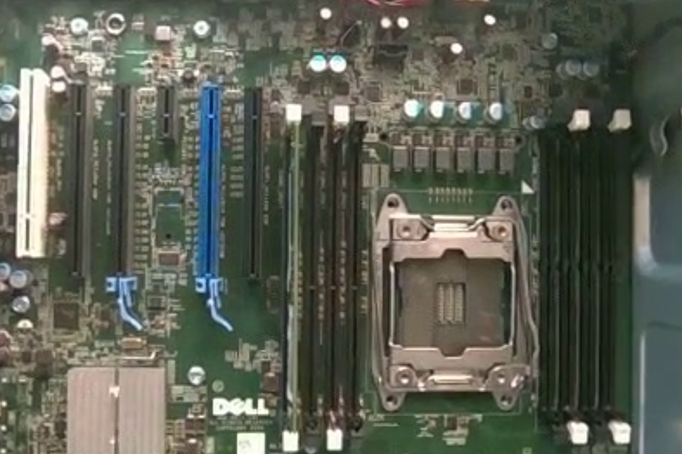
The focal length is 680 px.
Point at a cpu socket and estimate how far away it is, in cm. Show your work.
Location: (449, 295)
Edge pixels: (449, 216), (451, 393)
Apparent span = sqrt((451 - 449)^2 + (393 - 216)^2) = 177 px
Actual span ≈ 8.6 cm
Depth = focal length * actual span / apparent span = 680 * 8.6 / 177 = 33.0 cm
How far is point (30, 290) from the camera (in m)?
0.325
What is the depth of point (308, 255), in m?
0.330
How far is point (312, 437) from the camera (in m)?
0.320
